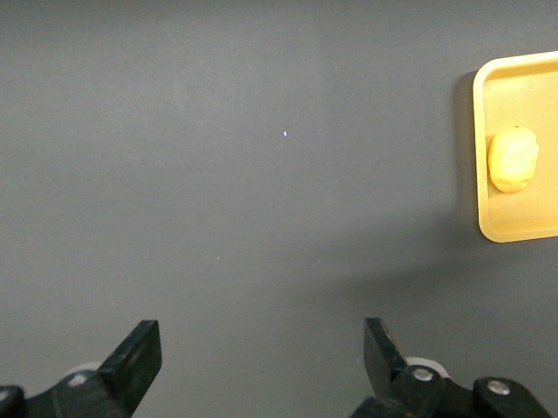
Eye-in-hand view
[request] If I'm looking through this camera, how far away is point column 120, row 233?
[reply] 0.56 m
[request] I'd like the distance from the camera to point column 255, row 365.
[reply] 0.58 m
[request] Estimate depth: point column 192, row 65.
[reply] 0.52 m
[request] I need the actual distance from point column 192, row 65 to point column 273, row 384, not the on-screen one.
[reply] 0.52 m
